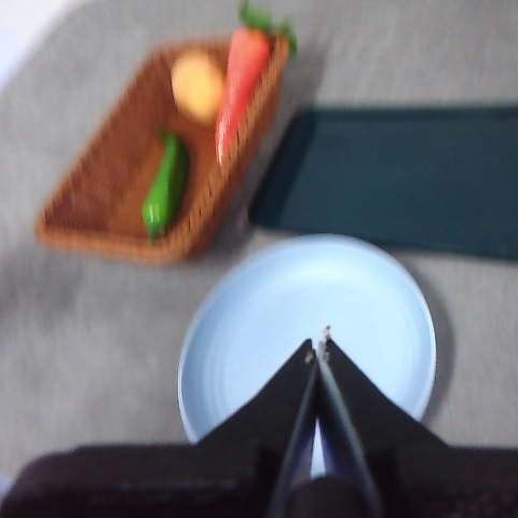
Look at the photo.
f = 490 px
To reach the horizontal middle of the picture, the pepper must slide right.
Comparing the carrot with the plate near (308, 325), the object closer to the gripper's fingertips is the plate.
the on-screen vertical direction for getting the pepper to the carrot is up
